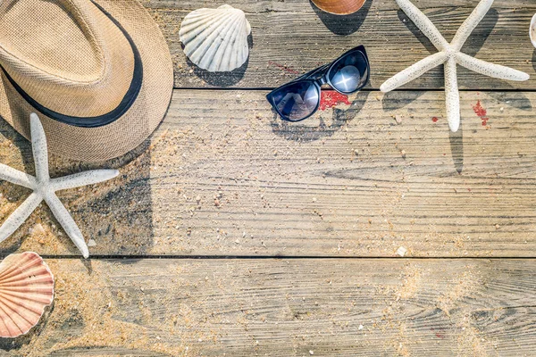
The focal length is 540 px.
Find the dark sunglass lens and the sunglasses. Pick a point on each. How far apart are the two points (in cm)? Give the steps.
Dark sunglass lens: pixel (297, 100), depth: about 73.9 cm
Sunglasses: pixel (312, 82), depth: about 73.4 cm
Offset in the image plane: about 3.1 cm
Depth offset = 73.9 - 73.4 = 0.5 cm
Total distance = sqrt(offset in the image plane^2 + depth offset^2) = sqrt(3.1^2 + 0.5^2) = 3.1 cm
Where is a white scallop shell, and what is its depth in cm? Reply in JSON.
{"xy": [216, 38], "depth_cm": 70.1}
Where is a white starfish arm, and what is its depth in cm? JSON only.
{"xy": [490, 68], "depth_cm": 73.3}
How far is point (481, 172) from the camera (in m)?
0.775
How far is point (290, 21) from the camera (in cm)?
74.9
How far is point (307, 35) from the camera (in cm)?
75.2
